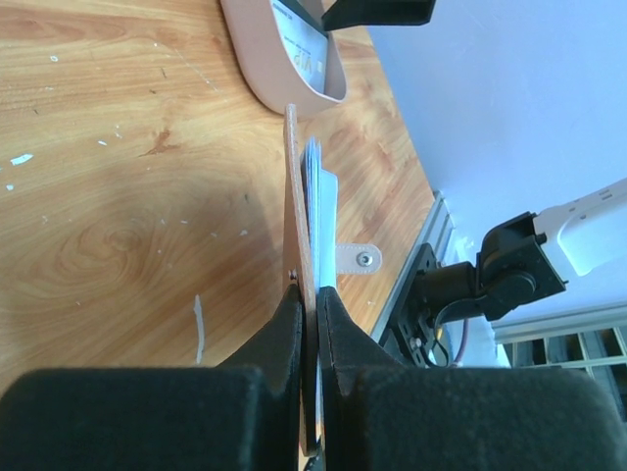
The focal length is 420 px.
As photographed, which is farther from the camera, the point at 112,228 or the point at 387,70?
the point at 387,70

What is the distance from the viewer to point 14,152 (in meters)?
0.16

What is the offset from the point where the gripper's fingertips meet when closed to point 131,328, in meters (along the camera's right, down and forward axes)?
(-0.080, 0.020, 0.034)

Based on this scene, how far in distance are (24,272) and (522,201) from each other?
72.8 centimetres

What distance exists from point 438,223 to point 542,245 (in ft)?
0.94

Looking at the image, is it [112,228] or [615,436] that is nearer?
[615,436]

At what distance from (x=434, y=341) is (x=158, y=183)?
35.7 centimetres

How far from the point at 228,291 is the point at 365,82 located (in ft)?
1.36

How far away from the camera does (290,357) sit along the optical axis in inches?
3.26

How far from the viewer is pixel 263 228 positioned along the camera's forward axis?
283 millimetres

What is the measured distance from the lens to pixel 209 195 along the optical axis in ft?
0.81

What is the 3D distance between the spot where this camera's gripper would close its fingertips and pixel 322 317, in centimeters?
3.9

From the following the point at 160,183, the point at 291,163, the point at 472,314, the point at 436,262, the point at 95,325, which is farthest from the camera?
the point at 436,262

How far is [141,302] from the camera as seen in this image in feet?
0.62

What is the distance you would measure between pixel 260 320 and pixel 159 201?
91 millimetres

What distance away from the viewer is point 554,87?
628 mm

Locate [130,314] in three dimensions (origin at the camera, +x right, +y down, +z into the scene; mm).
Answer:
(-80, 34, 184)

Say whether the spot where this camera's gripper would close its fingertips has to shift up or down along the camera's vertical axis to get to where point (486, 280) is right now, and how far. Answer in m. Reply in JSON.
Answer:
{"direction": "down", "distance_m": 0.025}

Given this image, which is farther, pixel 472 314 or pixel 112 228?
pixel 472 314

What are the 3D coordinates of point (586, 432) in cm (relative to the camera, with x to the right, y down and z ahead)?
(2.1, 1.5, 3.1)

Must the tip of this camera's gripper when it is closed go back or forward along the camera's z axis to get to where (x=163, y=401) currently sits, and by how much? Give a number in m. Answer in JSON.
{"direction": "back", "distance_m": 0.116}

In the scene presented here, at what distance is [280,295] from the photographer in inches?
10.92

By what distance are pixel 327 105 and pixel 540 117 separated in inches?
18.68

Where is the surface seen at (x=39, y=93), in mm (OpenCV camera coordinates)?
(-115, -59, 177)

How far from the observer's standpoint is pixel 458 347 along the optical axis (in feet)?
1.80

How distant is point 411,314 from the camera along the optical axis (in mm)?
442

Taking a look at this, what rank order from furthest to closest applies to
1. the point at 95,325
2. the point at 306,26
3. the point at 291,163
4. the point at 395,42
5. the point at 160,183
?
the point at 395,42 > the point at 306,26 > the point at 160,183 > the point at 95,325 > the point at 291,163
